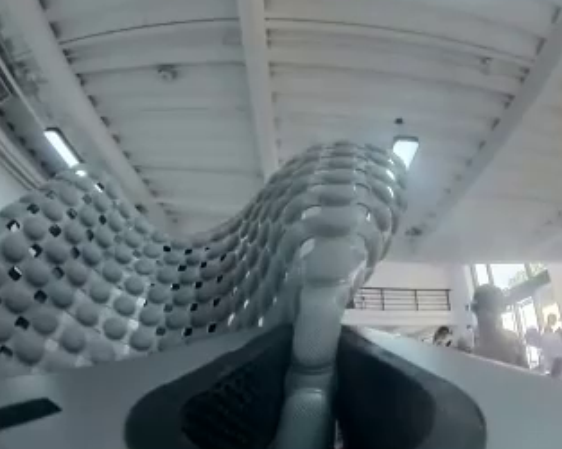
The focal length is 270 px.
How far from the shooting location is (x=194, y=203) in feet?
11.067

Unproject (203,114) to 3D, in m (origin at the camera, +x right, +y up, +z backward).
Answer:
(-0.656, 0.900, -2.112)

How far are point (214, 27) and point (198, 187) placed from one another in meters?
1.880

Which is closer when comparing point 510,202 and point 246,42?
point 246,42

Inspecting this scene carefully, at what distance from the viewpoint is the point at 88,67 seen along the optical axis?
1768 mm

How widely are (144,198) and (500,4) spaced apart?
3.840 meters

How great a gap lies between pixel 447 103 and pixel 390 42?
66.9 cm

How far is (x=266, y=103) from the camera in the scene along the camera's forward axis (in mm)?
1818

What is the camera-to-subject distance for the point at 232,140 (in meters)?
2.346

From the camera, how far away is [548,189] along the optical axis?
7.128 feet

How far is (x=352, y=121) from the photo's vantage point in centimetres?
195.0

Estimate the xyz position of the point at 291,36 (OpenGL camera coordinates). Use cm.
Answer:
(4.2, 115.5, -144.0)

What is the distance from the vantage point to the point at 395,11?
1.178 m

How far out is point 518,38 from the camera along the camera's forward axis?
1.073 metres

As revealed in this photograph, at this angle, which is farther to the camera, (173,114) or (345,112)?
(173,114)

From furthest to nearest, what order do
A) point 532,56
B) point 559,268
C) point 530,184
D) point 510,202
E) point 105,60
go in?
point 559,268
point 510,202
point 530,184
point 105,60
point 532,56

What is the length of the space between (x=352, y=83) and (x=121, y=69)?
1776 millimetres

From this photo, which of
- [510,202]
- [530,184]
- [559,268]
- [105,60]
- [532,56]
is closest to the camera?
[532,56]

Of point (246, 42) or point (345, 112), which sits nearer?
point (246, 42)

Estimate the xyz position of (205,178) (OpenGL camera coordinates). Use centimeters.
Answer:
(-82.8, 48.8, -290.1)

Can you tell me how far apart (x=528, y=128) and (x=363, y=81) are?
151.0 centimetres

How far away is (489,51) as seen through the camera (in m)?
1.210

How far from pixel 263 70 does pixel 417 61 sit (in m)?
1.016
